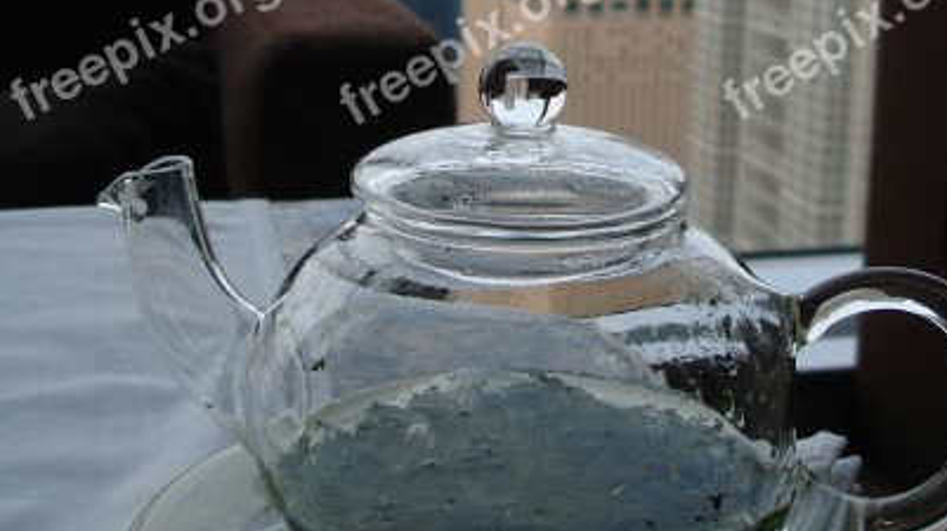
> What's your best estimate of how long the teapot lid @ (520, 168) is? Tell me briefly.
Somewhere around 74 mm.
> Report the depth value at the teapot lid @ (520, 168). Tell me briefly.
Looks like 550 mm.
> What's the z-distance of the glass teapot @ (539, 378) from the camera? Tell me briefly.
Its depth is about 529 mm.
